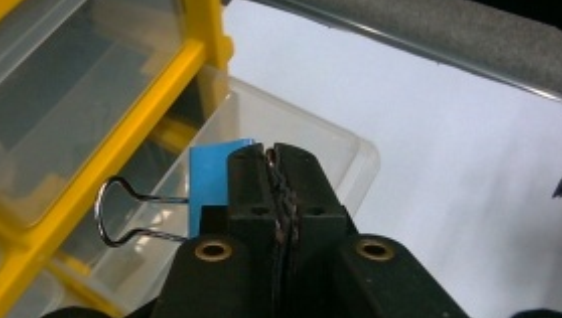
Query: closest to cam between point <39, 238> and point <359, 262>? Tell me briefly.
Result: Point <359, 262>, it seems.
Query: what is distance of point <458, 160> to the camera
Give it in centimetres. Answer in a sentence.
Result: That's 43.5 cm.
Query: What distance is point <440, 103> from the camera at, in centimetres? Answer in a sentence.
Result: It's about 46.7 cm away.
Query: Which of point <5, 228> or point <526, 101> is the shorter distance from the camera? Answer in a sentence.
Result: Point <5, 228> is in front.
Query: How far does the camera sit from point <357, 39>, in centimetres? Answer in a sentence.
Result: Point <357, 39> sits about 51.0 cm away.
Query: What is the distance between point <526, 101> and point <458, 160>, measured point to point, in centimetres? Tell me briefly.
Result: Just about 10.7 cm.
